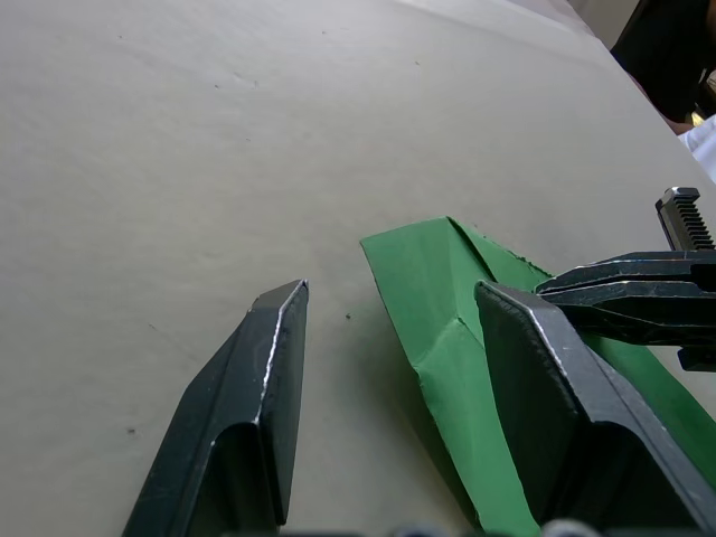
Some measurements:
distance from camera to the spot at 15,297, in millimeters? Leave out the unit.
85
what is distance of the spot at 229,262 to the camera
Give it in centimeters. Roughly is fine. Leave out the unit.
11
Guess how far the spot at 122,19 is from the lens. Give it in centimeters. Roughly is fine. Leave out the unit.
14
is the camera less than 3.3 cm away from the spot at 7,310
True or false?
False.
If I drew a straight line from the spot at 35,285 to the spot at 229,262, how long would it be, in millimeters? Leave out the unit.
40
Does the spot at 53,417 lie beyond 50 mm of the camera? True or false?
True.
